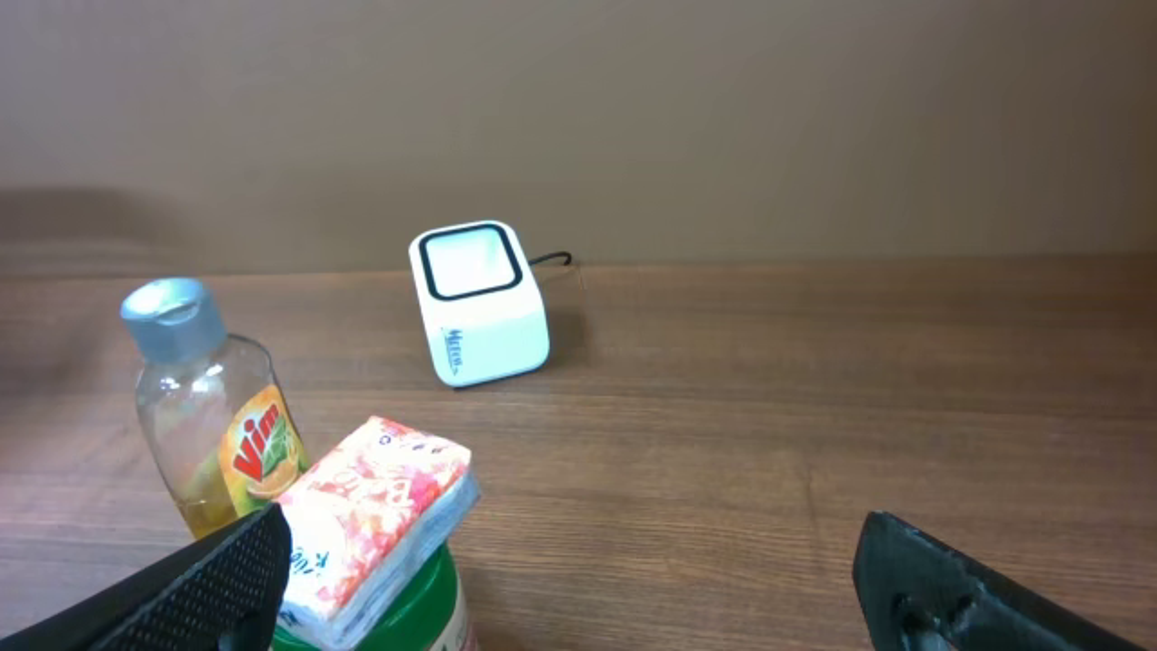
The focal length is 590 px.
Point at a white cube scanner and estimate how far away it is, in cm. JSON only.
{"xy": [479, 299], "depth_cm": 43.2}
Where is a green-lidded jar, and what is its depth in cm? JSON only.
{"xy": [423, 624], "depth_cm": 19.2}
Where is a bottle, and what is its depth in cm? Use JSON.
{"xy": [219, 431], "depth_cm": 24.1}
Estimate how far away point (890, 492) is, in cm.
31.7
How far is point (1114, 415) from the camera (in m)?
0.356
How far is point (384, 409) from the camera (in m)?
0.427
